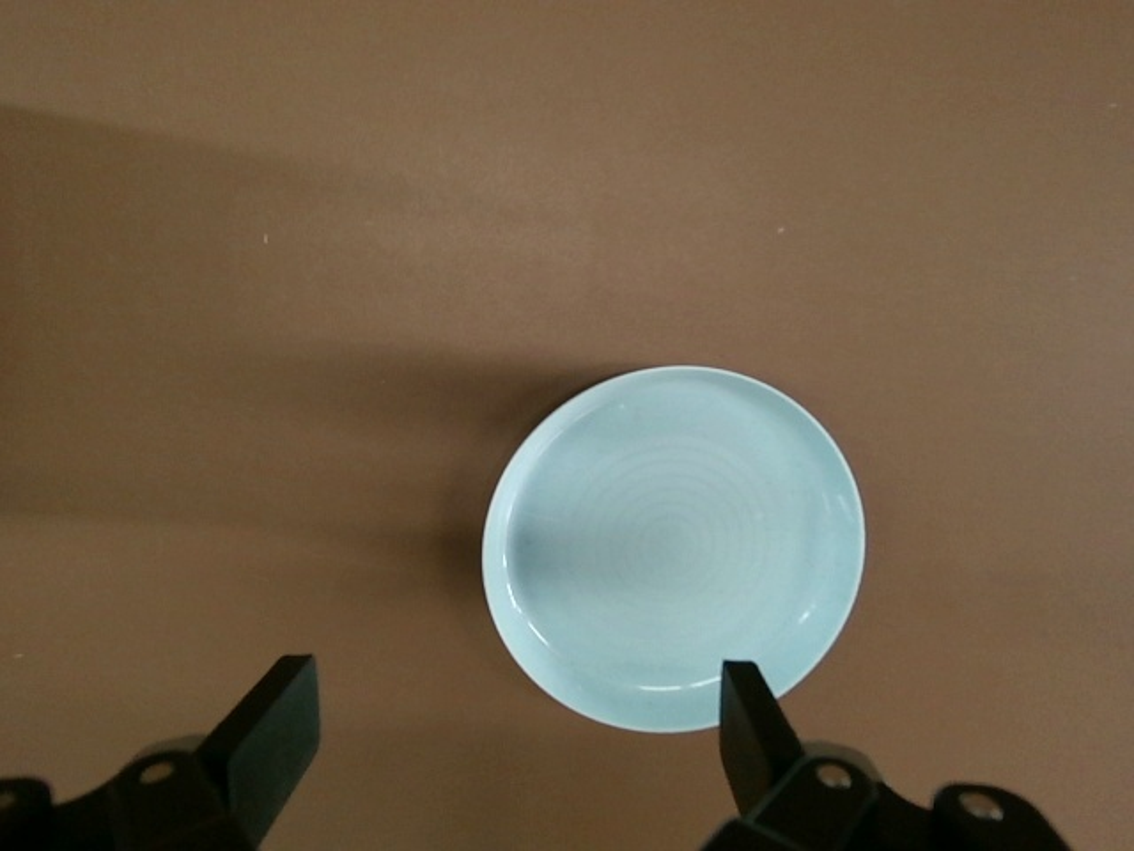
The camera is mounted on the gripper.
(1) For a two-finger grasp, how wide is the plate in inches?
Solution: About 7.2 in
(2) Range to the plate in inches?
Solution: About 13.4 in
